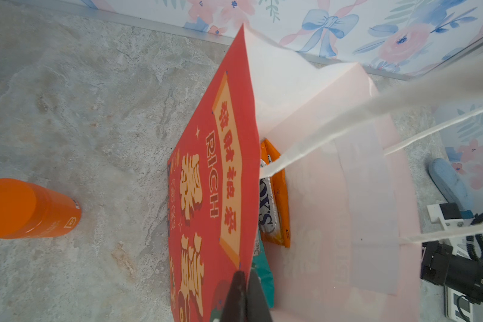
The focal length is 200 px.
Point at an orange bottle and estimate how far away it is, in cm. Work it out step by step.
Pixel: (10, 209)
Edge pixels: (22, 181), (22, 237)
Apparent size = 237 − 181 = 56 px
Physical size ≈ 5.1 cm
Distance = focal length × physical size / apparent size = 200 × 5.1 / 56 = 18.2 cm
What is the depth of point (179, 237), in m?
0.215
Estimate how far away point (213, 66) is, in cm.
42.9
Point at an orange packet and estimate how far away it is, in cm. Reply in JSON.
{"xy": [280, 238], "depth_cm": 26.7}
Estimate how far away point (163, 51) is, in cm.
39.9
